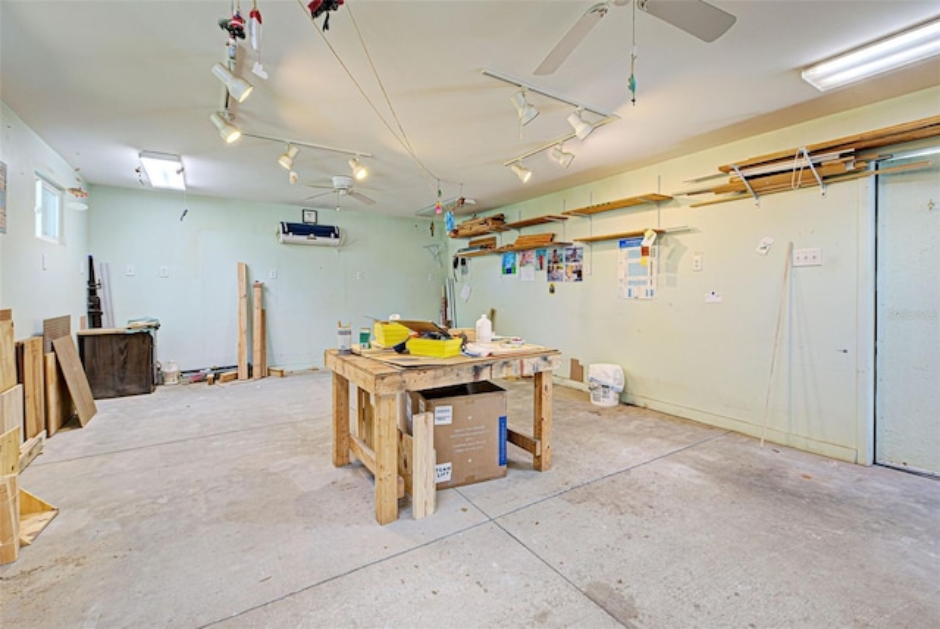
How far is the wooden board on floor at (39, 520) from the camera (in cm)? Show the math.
Edges: (23, 489), (23, 546)
Physical size ≈ 28.9 cm
Apparent size = 546 - 489 = 57 px
Focal length ≈ 400 px
Distance from the camera = focal length * physical size / apparent size = 400 * 28.9 / 57 = 202.8 cm
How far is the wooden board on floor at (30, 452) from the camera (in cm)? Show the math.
Edges: (45, 430), (20, 473)
Physical size ≈ 33.4 cm
Apparent size = sqrt((45 - 20)^2 + (473 - 430)^2) = 50 px
Distance from the camera = focal length * physical size / apparent size = 400 * 33.4 / 50 = 267.2 cm
